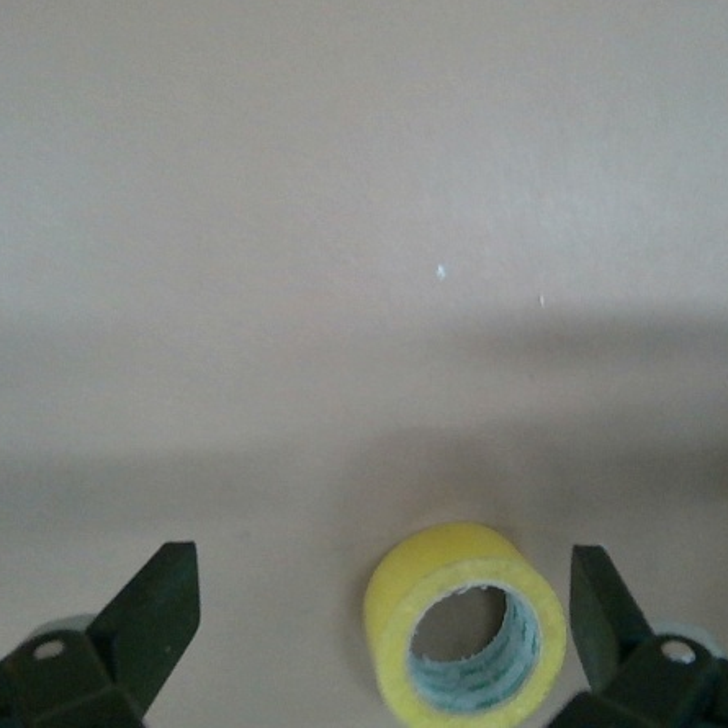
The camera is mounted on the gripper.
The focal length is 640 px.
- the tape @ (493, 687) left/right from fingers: right by 5.0 cm
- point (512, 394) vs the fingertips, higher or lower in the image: higher
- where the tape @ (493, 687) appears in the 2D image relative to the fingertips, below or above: below
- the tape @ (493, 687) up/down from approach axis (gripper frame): down by 15.4 cm
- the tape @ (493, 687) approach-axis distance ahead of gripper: 18.7 cm
